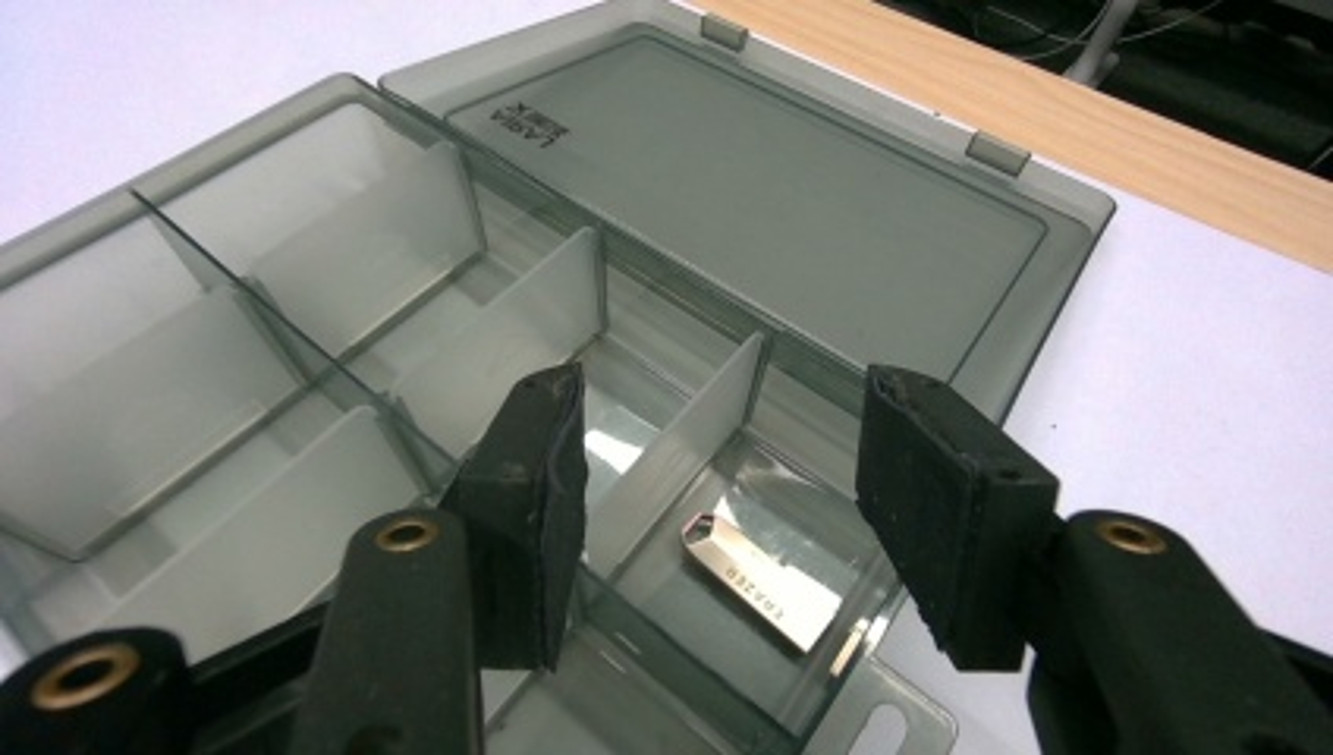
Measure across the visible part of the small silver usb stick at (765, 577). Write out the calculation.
Physical span: about 3.7 cm
Edges: (695, 518), (825, 627)
Span in the image = sqrt((825 - 695)^2 + (627 - 518)^2) = 170 px
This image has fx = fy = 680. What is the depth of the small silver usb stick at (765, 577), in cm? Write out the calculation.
Distance from the camera = focal length * physical span / span in the image = 680 * 3.7 / 170 = 14.8 cm
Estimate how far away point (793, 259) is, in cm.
20.9
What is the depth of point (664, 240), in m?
0.211
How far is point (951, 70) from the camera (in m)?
0.311
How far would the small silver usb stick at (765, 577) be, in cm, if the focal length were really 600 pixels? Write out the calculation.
Distance from the camera = focal length * physical span / span in the image = 600 * 3.7 / 170 = 13.1 cm
